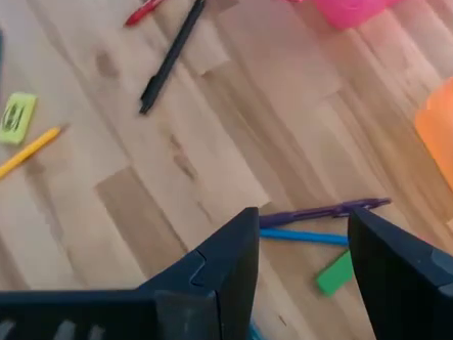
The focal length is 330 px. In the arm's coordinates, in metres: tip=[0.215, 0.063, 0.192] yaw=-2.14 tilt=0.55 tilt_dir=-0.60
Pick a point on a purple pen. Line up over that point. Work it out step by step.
Purple pen: pixel (321, 213)
Going straight down, the gripper lands at: (284, 223)
Gap right in the image ≈ 0.035 m
Gap up in the image ≈ 0.010 m
Image right, in the arm's axes = (cos(yaw), sin(yaw)) = (cos(-2.14), sin(-2.14)) = (-0.539, -0.842)
Image up, in the arm's axes = (-sin(yaw), cos(yaw)) = (0.842, -0.539)
Move = gap right × image right + gap up × image up = 0.035 × (-0.539, -0.842) + 0.010 × (0.842, -0.539) = (-0.010, -0.035) m
New position = tip + move = (0.215, 0.063) + (-0.010, -0.035) = (0.205, 0.028) m
Length of the move = √((-0.010)² + (-0.035)²) = 0.036 m
Lined up already (within 0.02 m)? 0.036 ≥ 0.02, so no
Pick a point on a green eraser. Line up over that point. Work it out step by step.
Green eraser: pixel (332, 273)
Going straight down, the gripper lands at: (284, 223)
Gap right in the image ≈ 0.044 m
Gap up in the image ≈ -0.045 m
Image right, in the arm's axes = (cos(yaw), sin(yaw)) = (cos(-2.14), sin(-2.14)) = (-0.539, -0.842)
Image up, in the arm's axes = (-sin(yaw), cos(yaw)) = (0.842, -0.539)
Move = gap right × image right + gap up × image up = 0.044 × (-0.539, -0.842) + (-0.045) × (0.842, -0.539) = (-0.062, -0.013) m
New position = tip + move = (0.215, 0.063) + (-0.062, -0.013) = (0.153, 0.050) m
Length of the move = √((-0.062)² + (-0.013)²) = 0.063 m
Lined up already (within 0.02 m)? 0.063 ≥ 0.02, so no
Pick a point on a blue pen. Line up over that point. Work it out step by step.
Blue pen: pixel (300, 238)
Going straight down, the gripper lands at: (284, 223)
Gap right in the image ≈ 0.014 m
Gap up in the image ≈ -0.012 m
Image right, in the arm's axes = (cos(yaw), sin(yaw)) = (cos(-2.14), sin(-2.14)) = (-0.539, -0.842)
Image up, in the arm's axes = (-sin(yaw), cos(yaw)) = (0.842, -0.539)
Move = gap right × image right + gap up × image up = 0.014 × (-0.539, -0.842) + (-0.012) × (0.842, -0.539) = (-0.018, -0.005) m
New position = tip + move = (0.215, 0.063) + (-0.018, -0.005) = (0.197, 0.058) m
Length of the move = √((-0.018)² + (-0.005)²) = 0.019 m
Lined up already (within 0.02 m)? 0.019 < 0.02, so yes
